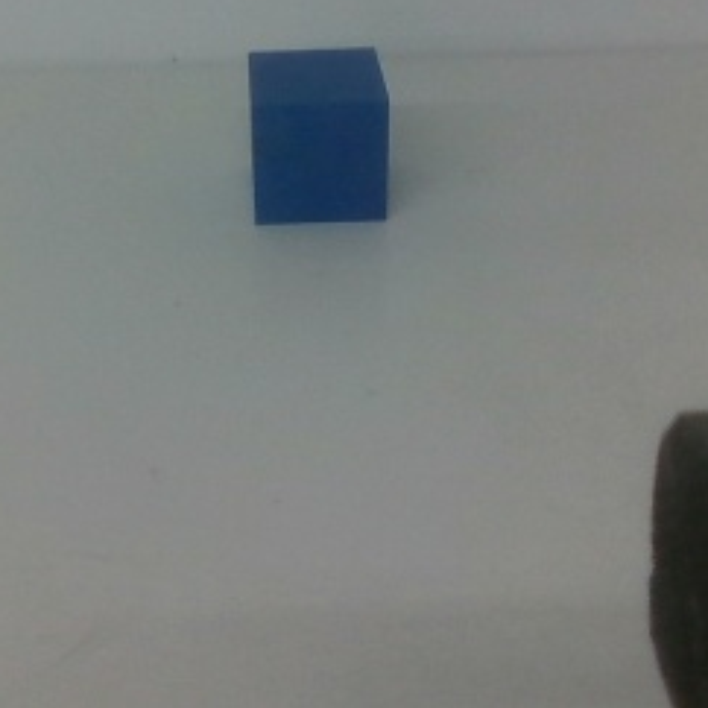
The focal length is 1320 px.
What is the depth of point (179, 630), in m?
0.33
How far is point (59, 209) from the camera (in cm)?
52.9
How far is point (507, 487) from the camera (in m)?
0.37
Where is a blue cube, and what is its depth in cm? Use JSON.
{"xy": [320, 95], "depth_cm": 48.6}
